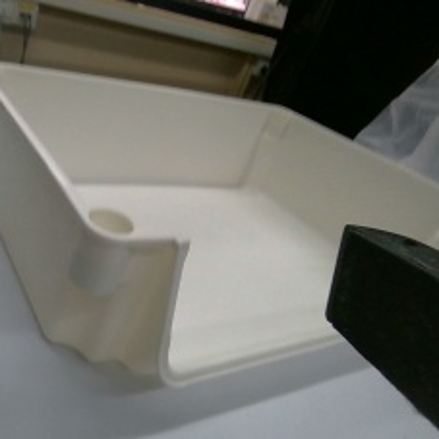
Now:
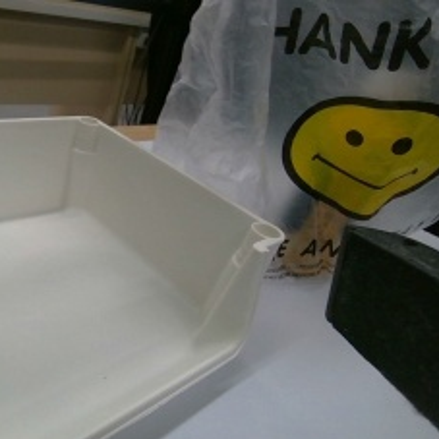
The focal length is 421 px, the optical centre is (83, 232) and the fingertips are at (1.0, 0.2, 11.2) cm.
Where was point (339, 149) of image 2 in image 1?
out of view
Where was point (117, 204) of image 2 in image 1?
[299, 187]
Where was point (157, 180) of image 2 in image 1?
[354, 167]
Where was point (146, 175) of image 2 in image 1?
[341, 162]
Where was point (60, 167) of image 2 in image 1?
[245, 148]
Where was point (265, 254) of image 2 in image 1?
out of view
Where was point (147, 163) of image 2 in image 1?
[345, 151]
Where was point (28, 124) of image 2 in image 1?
[220, 104]
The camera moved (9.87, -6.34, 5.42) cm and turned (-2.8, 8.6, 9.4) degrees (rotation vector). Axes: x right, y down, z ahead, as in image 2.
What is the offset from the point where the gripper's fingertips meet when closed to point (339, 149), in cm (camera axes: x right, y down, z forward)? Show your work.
In image 1: out of view, so can't triangulate
Depth ~ 27.9 cm
Right of the camera = (x - centre x) * depth / focal length = (339 - 83) * 27.9 / 421 = 17.0 cm
Down from the camera = (y - centre y) * depth / focal length = (149 - 232) * 27.9 / 421 = -5.5 cm
Offset = (right, down, depth) - fingertips = (17.0, -5.5, 27.9) - (1.0, 0.2, 11.2) = (16.0, -5.7, 16.7) cm
Is that point where the fingertips would close? no
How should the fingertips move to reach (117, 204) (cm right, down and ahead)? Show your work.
In image 1: (299, 187)
Lens distortion: small
Without the rotation = (299, 187) rotated by (2.8, -8.6, -9.4) degrees = (215, 142)
Disparity in x = 215 - 117 = 98 px
Pixels from centre = 215 - 83 = 132 px
Depth = (focal length * move right - pixels from centre * move ahead) / disparity = (421 * 9.87 - 132 * 5.42) / 98 = (4155.27 - 715.44) / 98 = 3439.83 / 98 = 35.1 cm
Right of the camera = (x - centre x) * depth / focal length = (117 - 83) * 35.1 / 421 = 2.8 cm
Down from the camera = (y - centre y) * depth / focal length = (204 - 232) * 35.1 / 421 = -2.3 cm
Offset = (right, down, depth) - fingertips = (2.8, -2.3, 35.1) - (1.0, 0.2, 11.2) = (1.8, -2.5, 23.9) cm
Is that point where the fingertips would close? no
